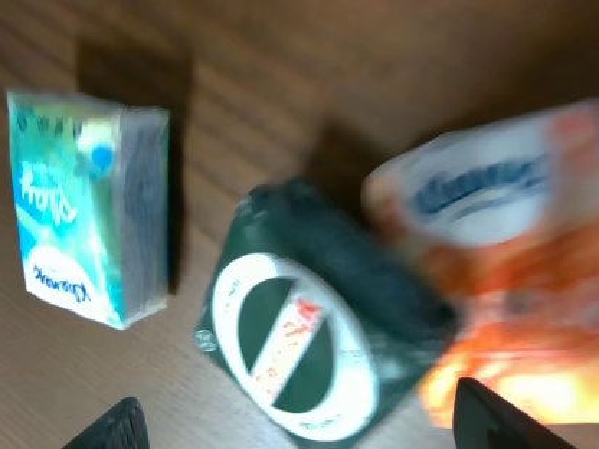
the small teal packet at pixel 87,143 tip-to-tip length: 3 inches
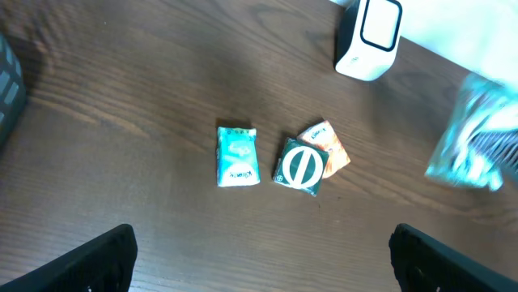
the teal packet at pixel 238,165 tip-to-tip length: 3 inches
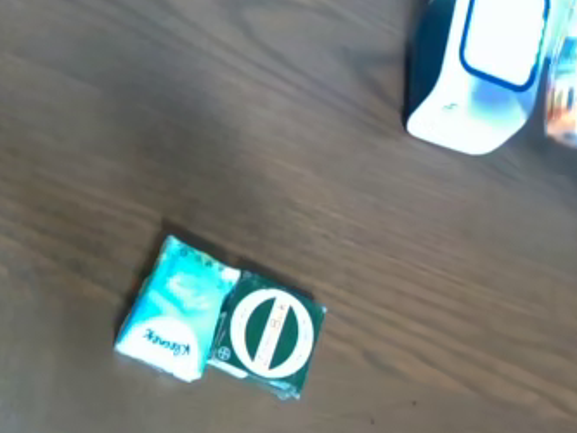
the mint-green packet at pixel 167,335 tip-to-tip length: 3 inches
